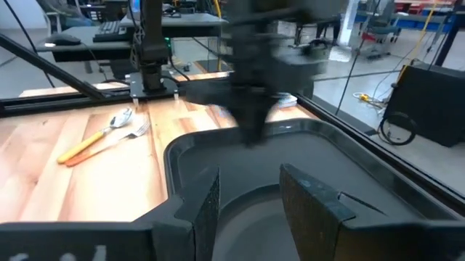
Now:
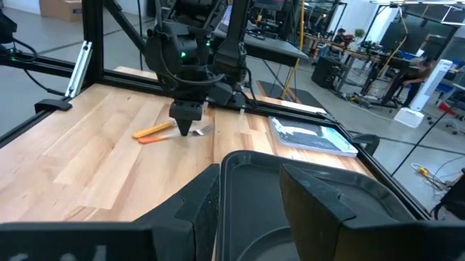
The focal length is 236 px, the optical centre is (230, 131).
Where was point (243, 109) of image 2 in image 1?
[176, 93]
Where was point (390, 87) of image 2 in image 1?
[317, 30]
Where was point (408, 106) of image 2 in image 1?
[336, 43]
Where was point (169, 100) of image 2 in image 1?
[94, 109]
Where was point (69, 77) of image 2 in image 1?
out of view
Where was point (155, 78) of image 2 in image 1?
[74, 91]
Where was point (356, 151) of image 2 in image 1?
[295, 98]
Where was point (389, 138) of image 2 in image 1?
[329, 77]
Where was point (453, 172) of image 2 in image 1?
[386, 90]
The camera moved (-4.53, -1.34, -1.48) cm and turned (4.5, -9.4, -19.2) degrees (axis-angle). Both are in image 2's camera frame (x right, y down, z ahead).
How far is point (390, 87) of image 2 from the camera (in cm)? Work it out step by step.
In image 1: (317, 30)
Lens distortion: small
Without the rotation = (317, 30) rotated by (-4.5, 9.4, 19.2) degrees = (389, 86)
Parallax in x = 389 - 390 = -1 px, too small to triangulate
Depth ≈ 426.6 cm
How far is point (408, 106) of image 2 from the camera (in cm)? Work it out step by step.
In image 1: (336, 43)
Lens distortion: small
Without the rotation = (336, 43) rotated by (-4.5, 9.4, 19.2) degrees = (406, 105)
Parallax in x = 406 - 408 = -2 px, too small to triangulate
Depth ≈ 408.1 cm
